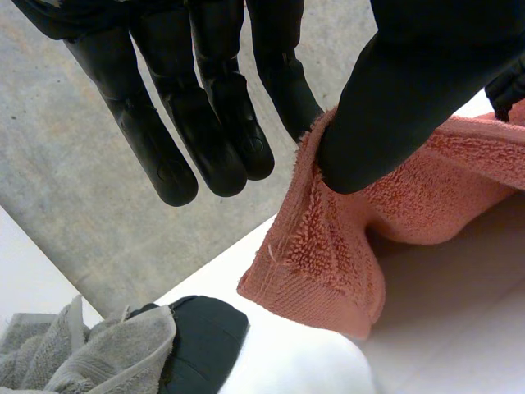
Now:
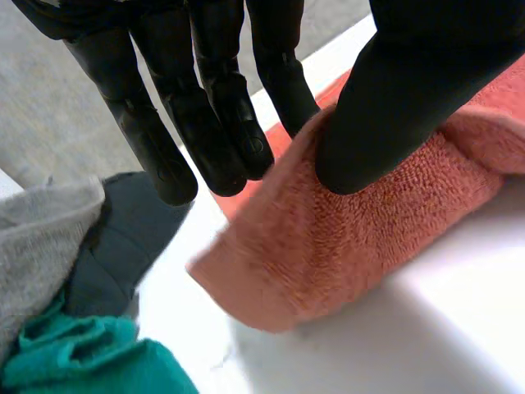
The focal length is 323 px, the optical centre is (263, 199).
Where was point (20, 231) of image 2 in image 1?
[118, 379]
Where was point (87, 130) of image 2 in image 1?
[141, 239]
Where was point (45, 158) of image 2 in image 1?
[103, 265]
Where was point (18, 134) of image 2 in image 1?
[83, 245]
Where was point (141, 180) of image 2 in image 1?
[200, 305]
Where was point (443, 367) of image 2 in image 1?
out of view
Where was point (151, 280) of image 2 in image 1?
out of view
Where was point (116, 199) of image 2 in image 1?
[183, 326]
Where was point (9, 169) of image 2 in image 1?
[71, 276]
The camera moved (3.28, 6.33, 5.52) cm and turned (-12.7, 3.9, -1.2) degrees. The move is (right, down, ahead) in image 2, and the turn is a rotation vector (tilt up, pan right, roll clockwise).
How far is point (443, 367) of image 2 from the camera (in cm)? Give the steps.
Match in image 1: out of view, so can't triangulate
Depth by eye ≈ 12.7 cm
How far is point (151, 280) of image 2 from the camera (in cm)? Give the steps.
Match in image 1: out of view, so can't triangulate
Depth by eye ≈ 29.4 cm
